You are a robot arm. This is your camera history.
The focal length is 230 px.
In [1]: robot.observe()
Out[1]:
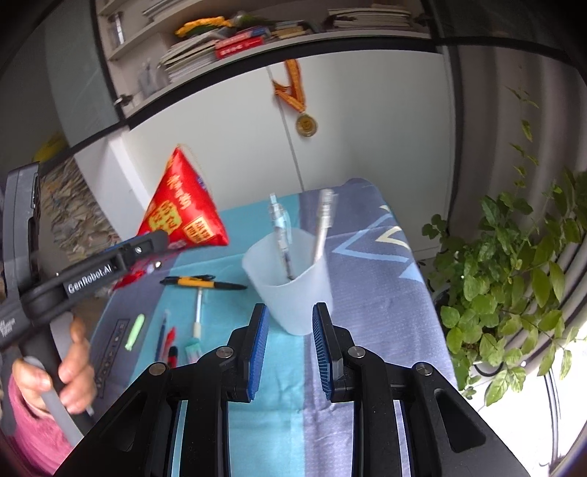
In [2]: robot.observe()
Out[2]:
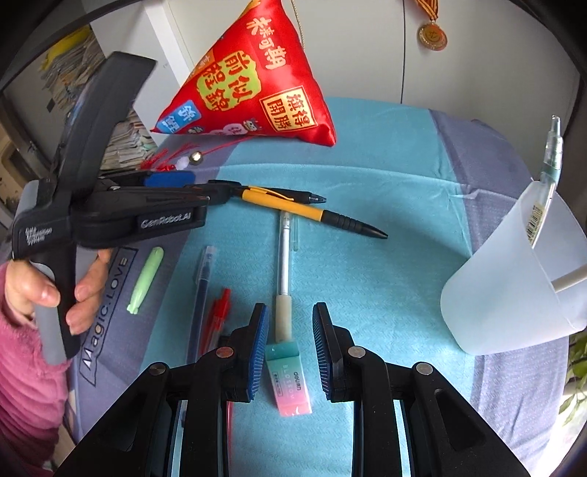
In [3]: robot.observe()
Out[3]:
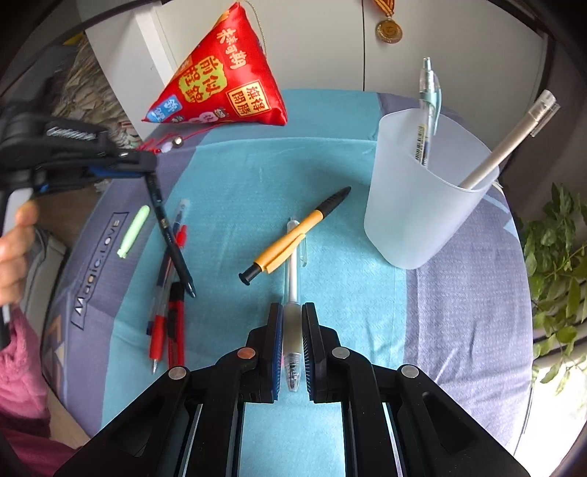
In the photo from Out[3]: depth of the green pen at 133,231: 211 millimetres.
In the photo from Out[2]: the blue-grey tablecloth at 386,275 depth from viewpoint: 150 millimetres.
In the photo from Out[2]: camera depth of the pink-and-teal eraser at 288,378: 117 millimetres.
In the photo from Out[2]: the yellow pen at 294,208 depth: 173 millimetres.
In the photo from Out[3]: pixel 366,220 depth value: 173 millimetres.
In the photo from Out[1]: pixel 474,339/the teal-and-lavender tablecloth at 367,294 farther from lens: Pixel 474,339.
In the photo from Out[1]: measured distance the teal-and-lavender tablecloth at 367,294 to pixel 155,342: 309 millimetres.
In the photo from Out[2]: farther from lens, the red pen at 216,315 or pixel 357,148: Pixel 357,148.
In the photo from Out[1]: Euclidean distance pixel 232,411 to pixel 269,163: 625 millimetres.
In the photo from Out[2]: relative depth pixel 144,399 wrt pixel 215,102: -133 millimetres.
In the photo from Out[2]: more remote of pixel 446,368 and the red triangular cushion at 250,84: The red triangular cushion at 250,84.
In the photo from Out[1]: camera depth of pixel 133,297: 363 millimetres.
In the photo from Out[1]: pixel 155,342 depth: 276 millimetres.
